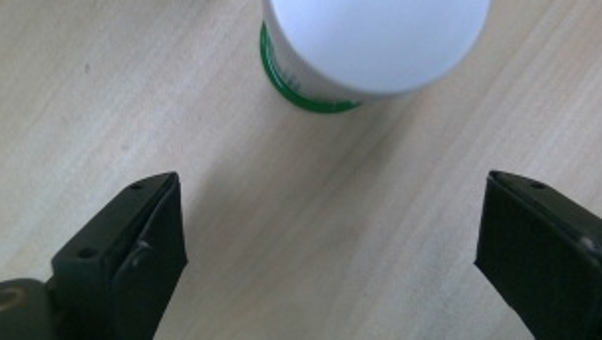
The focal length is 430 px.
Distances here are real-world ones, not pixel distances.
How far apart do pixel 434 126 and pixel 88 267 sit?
107 mm

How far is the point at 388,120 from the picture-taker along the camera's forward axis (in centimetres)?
13.3

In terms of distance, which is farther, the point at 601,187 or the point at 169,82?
the point at 601,187

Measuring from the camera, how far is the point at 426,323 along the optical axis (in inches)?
5.48

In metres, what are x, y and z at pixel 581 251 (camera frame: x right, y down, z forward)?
(0.044, 0.013, 0.069)

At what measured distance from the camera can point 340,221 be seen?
5.24 inches

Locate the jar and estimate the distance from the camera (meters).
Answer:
(376, 16), 0.074 meters

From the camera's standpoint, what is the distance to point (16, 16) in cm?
11.5

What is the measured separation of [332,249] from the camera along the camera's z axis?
5.24 inches

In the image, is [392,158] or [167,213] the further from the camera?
[392,158]

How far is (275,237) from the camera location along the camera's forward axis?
130 millimetres

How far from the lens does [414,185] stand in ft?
0.445

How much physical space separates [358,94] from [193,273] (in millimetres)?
79

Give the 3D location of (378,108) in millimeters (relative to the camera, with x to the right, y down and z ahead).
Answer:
(23, -19, 132)

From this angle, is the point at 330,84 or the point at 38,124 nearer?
the point at 330,84

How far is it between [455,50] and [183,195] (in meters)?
0.084

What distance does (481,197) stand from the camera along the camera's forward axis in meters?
0.139
